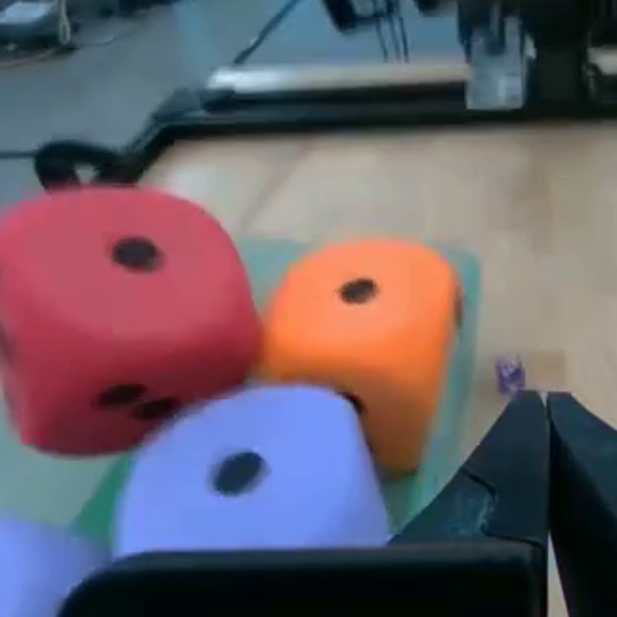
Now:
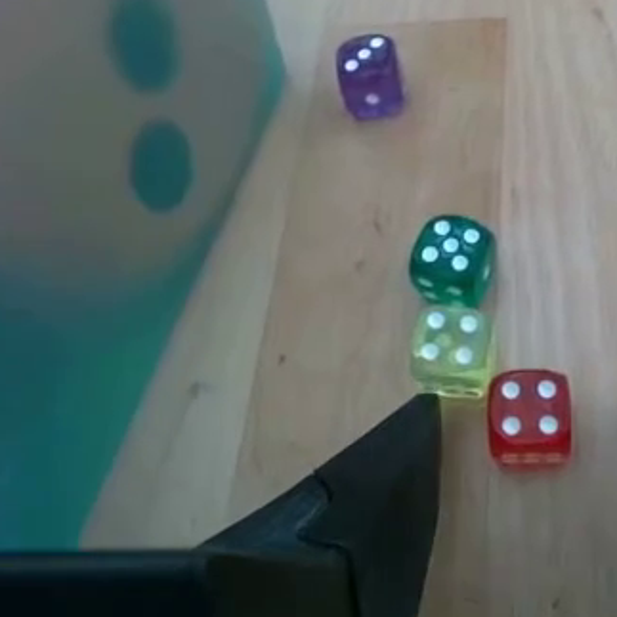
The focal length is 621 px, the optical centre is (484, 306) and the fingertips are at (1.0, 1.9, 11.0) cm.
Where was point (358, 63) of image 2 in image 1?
[508, 373]
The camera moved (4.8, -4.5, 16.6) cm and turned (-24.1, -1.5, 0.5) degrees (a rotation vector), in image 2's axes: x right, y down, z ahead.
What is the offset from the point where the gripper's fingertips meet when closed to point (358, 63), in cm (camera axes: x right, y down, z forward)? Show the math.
Same point in image 1: (508, 373)
Lens distortion: small
Without the rotation = (508, 373) rotated by (24.1, 1.5, -0.5) degrees = (525, 105)
Parallax in x = 525 − 358 = 167 px
Pixels from centre = 525 − 484 = 41 px
Depth = (focal length × move right − pixels from centre × move ahead) / parallax = (621 × 4.8 − 41 × 16.6) / 167 = (2980.8 − 680.6) / 167 = 2300.2 / 167 = 13.8 cm
Right of the camera = (x − centre x) × depth / focal length = (358 − 484) × 13.8 / 621 = -2.8 cm
Down from the camera = (y − centre y) × depth / focal length = (63 − 306) × 13.8 / 621 = -5.4 cm
From the fingertips = (right, down, depth) − fingertips = (-2.8, -5.4, 13.8) − (1.0, 1.9, 11.0) = (-3.8, -7.3, 2.8) cm
Is that point where the fingertips would close? no
